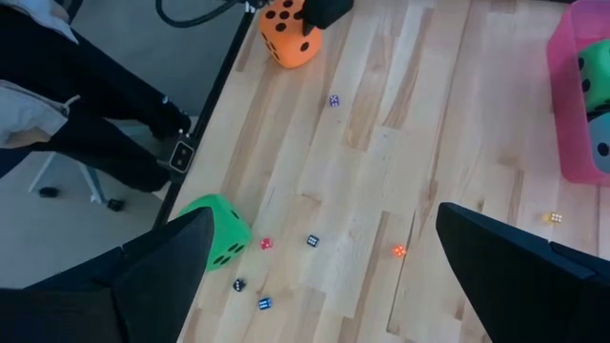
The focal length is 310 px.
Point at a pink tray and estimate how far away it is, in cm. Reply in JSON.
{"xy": [583, 28], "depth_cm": 46.0}
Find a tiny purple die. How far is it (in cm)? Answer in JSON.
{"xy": [334, 96], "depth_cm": 51.2}
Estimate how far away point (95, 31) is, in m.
1.776
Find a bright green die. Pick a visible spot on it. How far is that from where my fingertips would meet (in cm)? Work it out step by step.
Where the fingertips would meet: pixel (332, 222), depth ≈ 10.9 cm
Bright green die: pixel (594, 56), depth ≈ 39.4 cm
Forward = object depth - fingertip depth = 39.4 - 10.9 = 28.5 cm
Right of the fingertips ≈ 36.2 cm
Down from the fingertips ≈ -16.2 cm
Distance = √(forward² + right² + down²) = √(28.5² + 36.2² + (-16.2)²) = 48.8 cm
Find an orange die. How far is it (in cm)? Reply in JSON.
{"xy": [293, 48], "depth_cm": 48.4}
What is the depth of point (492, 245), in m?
0.081
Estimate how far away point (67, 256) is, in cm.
136.9
